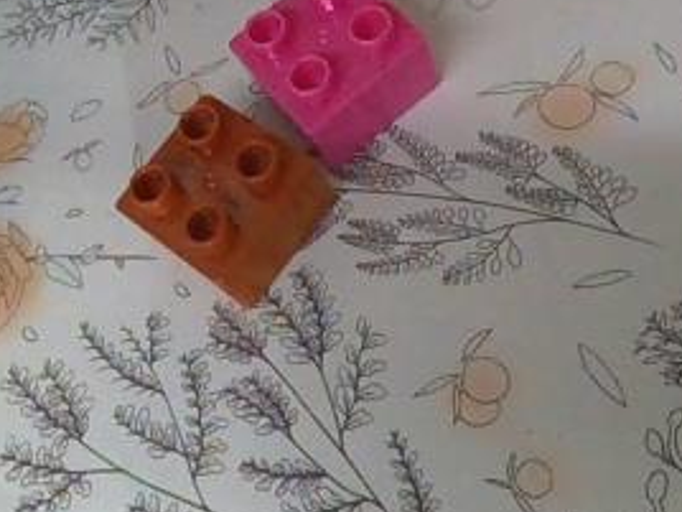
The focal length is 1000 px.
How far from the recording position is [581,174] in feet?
0.664

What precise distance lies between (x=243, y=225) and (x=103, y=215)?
1.95 inches

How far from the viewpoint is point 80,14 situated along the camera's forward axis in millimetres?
253

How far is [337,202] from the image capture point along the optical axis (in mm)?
215

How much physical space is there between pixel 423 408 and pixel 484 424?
1.2cm

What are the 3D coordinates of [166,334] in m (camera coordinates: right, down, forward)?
(-0.038, 0.017, 0.215)

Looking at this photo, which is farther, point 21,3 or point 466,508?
point 21,3

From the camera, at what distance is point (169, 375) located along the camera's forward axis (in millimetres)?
212

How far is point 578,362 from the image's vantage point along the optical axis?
7.47 inches

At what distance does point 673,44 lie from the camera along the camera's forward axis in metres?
0.206

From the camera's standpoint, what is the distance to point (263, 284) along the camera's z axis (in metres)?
0.208

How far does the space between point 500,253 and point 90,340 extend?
0.300ft

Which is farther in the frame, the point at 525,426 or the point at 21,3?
the point at 21,3

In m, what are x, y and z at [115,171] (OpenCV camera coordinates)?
(-0.053, -0.020, 0.233)

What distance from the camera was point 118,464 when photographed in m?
0.208

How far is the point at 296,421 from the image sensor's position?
0.201 metres

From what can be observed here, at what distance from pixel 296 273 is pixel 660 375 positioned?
0.076 m

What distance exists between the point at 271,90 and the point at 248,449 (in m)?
0.073

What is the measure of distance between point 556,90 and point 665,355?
0.060 m

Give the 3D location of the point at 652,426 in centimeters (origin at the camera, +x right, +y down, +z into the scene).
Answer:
(5.6, 3.1, 18.2)
